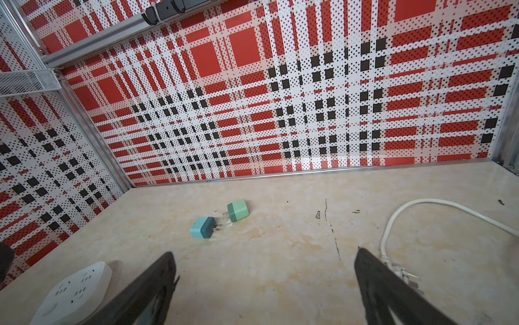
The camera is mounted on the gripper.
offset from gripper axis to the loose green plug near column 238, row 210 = 5.4 centimetres left, 20.6 centimetres down.
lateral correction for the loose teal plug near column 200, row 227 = Left.
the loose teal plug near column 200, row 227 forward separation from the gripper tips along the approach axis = 23.5 centimetres.
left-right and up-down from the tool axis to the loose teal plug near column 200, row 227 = 13.4 centimetres left, 22.3 centimetres down.
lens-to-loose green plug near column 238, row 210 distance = 42.6 centimetres.
